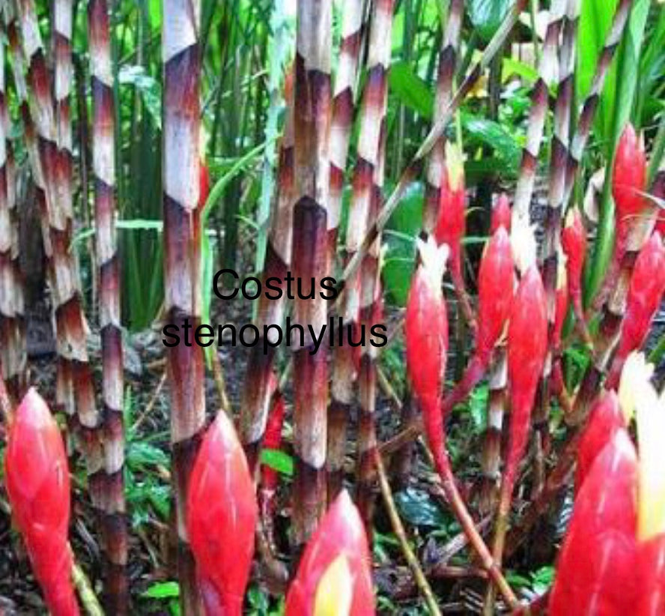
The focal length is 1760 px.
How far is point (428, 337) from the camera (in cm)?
111.0
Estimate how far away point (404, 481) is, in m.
1.59
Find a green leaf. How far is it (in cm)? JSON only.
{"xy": [144, 89], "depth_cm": 164.8}
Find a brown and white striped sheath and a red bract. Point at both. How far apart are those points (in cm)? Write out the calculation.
Brown and white striped sheath: pixel (270, 306), depth ≈ 108.5 cm
Red bract: pixel (524, 361), depth ≈ 112.3 cm
Offset across the image ≈ 16.5 cm
Depth offset = 112.3 − 108.5 = 3.8 cm
Straight-line distance = √(offset across the image² + depth offset²) = √(16.5² + 3.8²) = 16.9 cm
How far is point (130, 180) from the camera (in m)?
1.99
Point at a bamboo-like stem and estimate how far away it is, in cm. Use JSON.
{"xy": [368, 322], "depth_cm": 138.6}
